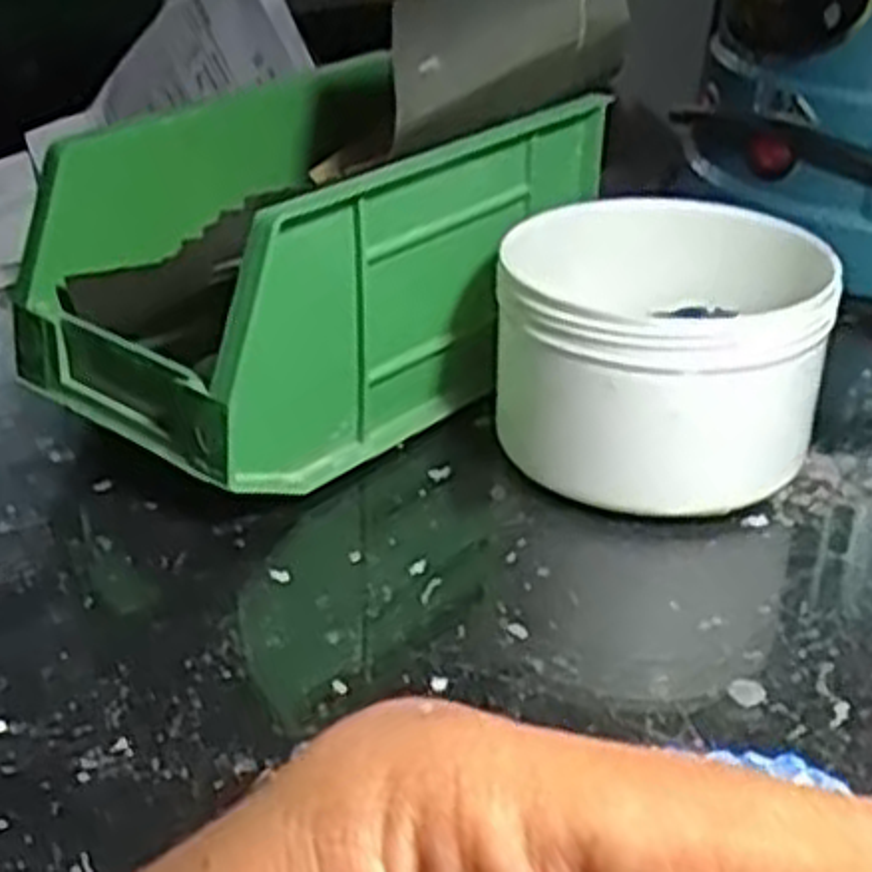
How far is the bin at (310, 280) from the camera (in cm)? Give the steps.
Opposite edges: (34, 201), (598, 197)
Actual size ≈ 18.0 cm
Apparent size = √((598 − 34)² + (201 − 197)²) = 564 px
Focal length ≈ 1310 px
Distance from the camera = focal length × actual size / apparent size = 1310 × 18.0 / 564 = 41.8 cm
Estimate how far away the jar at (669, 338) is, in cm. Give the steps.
Opposite edges: (495, 357), (827, 357)
Actual size ≈ 9.6 cm
Apparent size = 827 − 495 = 332 px
Distance from the camera = focal length × actual size / apparent size = 1310 × 9.6 / 332 = 37.9 cm
